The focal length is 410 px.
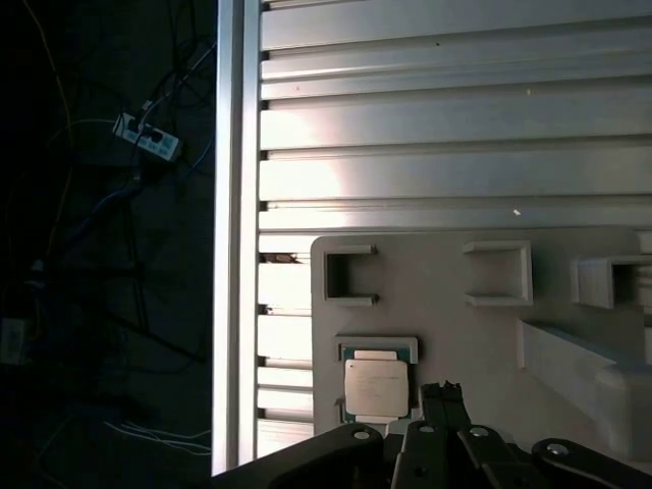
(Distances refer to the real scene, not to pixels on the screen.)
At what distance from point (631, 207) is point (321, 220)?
194mm

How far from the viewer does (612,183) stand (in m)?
0.245

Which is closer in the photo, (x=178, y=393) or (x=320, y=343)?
(x=320, y=343)

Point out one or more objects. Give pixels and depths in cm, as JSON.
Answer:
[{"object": "cpu", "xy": [376, 385], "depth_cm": 26.1}]

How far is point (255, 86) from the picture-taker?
29.5 centimetres

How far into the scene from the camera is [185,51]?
121.6 centimetres

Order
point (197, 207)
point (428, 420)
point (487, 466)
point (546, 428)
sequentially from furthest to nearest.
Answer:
point (197, 207) → point (546, 428) → point (428, 420) → point (487, 466)

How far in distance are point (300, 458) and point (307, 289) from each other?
7.75 inches

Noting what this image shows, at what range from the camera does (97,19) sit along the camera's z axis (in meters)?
1.289

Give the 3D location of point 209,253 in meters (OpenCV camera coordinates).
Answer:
(-0.335, 0.002, 1.181)

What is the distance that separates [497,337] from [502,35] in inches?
7.74

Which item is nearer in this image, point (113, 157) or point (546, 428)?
point (546, 428)

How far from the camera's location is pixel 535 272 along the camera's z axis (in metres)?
0.253

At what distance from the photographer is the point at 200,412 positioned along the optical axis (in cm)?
117.7

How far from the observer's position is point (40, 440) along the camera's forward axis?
1.310 meters

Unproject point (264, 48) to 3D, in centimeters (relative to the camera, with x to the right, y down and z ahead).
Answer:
(-4.4, -15.1, 29.8)

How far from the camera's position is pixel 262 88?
0.981 ft

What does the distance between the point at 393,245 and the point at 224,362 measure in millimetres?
149
